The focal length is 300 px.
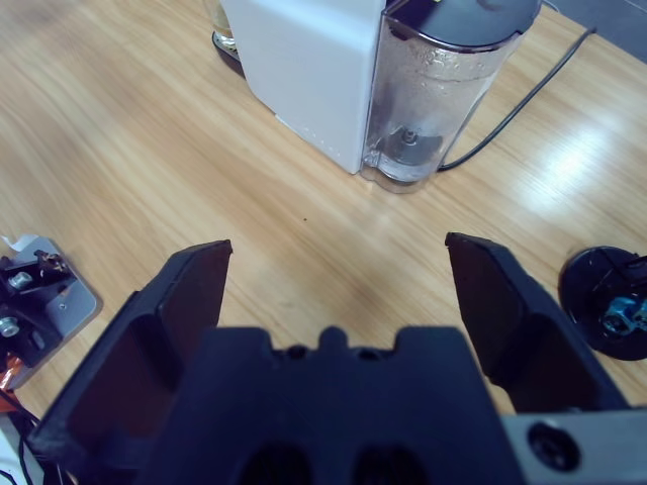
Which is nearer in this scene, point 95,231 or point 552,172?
point 95,231

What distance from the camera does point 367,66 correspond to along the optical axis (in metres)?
0.208

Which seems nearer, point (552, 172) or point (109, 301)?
point (109, 301)

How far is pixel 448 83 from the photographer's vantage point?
0.192m

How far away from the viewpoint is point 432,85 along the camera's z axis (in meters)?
0.196

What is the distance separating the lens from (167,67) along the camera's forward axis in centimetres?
38.7

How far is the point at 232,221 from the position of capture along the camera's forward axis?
316 millimetres

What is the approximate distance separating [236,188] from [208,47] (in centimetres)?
22.5

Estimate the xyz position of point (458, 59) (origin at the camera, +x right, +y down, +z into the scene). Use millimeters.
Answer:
(74, -115, 173)

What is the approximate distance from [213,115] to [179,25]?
177 mm

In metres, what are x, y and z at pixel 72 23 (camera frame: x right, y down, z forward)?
(-0.381, -0.343, 0.418)

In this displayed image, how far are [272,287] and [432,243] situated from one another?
16.8 centimetres

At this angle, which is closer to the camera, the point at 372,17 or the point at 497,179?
the point at 372,17

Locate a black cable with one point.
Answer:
(528, 97)

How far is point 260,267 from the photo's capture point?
300 millimetres

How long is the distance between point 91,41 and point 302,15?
0.387m

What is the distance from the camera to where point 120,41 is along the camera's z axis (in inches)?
15.88

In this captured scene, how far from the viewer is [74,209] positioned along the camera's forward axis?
0.319m
